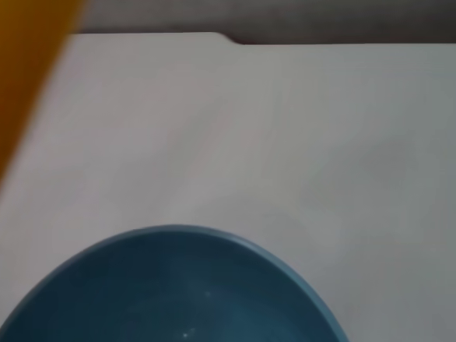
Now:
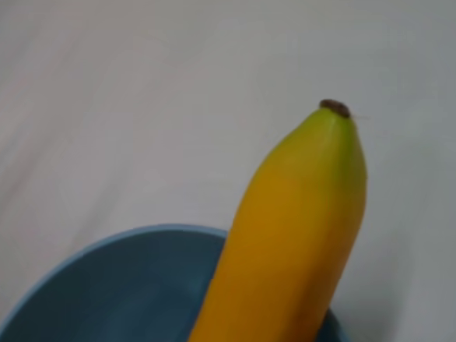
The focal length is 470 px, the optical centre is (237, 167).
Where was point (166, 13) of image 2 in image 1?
[225, 156]
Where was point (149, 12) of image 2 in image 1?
[210, 153]
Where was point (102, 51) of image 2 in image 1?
[168, 186]
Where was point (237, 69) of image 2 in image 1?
[290, 216]
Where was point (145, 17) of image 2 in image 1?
[207, 158]
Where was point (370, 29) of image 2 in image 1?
[411, 190]
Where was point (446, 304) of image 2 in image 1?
out of view
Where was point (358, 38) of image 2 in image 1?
[400, 197]
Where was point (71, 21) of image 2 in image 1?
[141, 156]
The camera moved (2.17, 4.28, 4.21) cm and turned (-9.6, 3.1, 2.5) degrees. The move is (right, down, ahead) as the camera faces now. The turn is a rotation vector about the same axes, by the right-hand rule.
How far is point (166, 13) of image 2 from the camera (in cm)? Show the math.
In image 1: (225, 156)
Lens distortion: small
Corrected for the turn = (225, 156) rotated by (9.6, -3.1, -2.5) degrees = (197, 77)
Disparity in y = 77 - 13 = 64 px
Pixels from centre = 77 - 167 = -90 px
Depth = (focal length · move down - pixels from centre · move ahead) / disparity = (470 · 4.28 - (-90) · 4.21) / 64 = (2011.6 - (-378.9)) / 64 = 2390.5 / 64 = 37.4 cm
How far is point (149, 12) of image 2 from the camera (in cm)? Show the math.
In image 1: (210, 153)
Lens distortion: small
Corrected for the turn = (210, 153) rotated by (9.6, -3.1, -2.5) degrees = (181, 75)
Disparity in y = 75 - 12 = 63 px
Pixels from centre = 75 - 167 = -92 px
Depth = (focal length · move down - pixels from centre · move ahead) / disparity = (470 · 4.28 - (-92) · 4.21) / 63 = (2011.6 - (-387.32)) / 63 = 2398.92 / 63 = 38.1 cm
